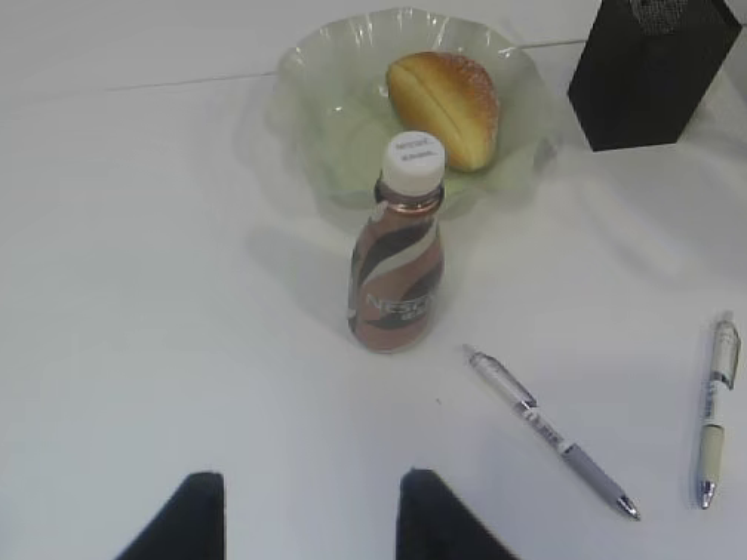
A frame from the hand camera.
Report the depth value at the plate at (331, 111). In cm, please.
60.2
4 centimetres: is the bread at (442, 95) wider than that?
Yes
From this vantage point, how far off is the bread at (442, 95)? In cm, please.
54.8
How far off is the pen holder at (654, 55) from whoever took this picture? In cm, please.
51.4
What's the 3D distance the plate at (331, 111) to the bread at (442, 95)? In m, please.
0.097
